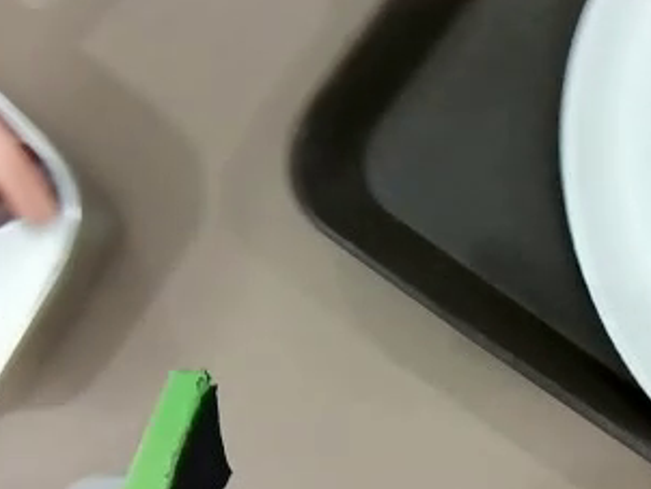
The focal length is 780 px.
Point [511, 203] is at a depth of 11.0 inches.
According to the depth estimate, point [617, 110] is 10.2 inches from the camera.
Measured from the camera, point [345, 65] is 10.8 inches away.
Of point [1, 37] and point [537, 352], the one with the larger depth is point [1, 37].
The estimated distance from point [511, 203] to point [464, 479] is 4.1 inches.
